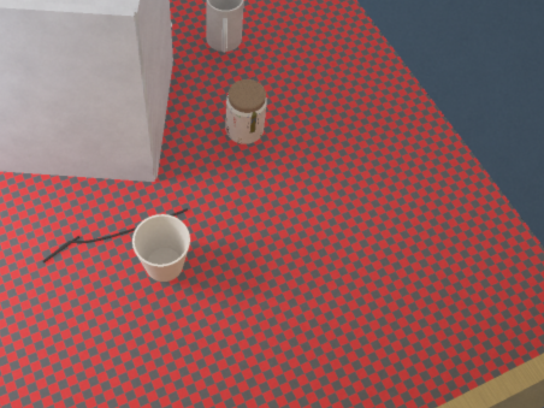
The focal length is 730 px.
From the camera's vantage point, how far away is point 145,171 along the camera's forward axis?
1.229 meters

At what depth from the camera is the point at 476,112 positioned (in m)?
2.271

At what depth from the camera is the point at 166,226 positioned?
3.770 feet

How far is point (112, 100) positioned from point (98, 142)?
123 millimetres

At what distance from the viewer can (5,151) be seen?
118.6cm

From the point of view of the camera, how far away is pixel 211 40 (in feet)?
4.583

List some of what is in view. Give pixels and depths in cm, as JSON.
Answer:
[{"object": "mug", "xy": [222, 22], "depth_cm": 133.9}, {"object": "cup", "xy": [161, 246], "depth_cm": 119.2}]

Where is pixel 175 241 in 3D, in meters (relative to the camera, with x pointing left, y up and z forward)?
(0.157, -0.061, 1.173)

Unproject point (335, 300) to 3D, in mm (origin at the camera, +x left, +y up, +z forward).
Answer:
(-100, -153, 1181)

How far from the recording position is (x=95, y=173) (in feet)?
4.075

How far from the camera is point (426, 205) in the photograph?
1278 millimetres

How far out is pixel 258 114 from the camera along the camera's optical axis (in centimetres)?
123.7
